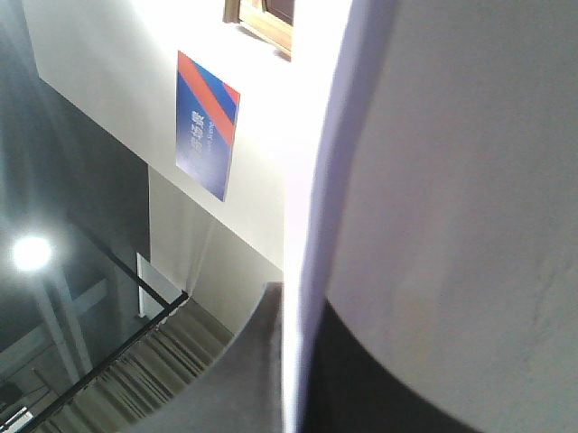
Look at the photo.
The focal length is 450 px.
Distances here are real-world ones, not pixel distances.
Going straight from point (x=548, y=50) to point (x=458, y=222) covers 5 in.
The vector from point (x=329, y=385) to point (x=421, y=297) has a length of 10 in.
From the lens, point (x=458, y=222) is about 12 in away.
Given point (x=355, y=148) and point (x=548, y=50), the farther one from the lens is point (x=355, y=148).
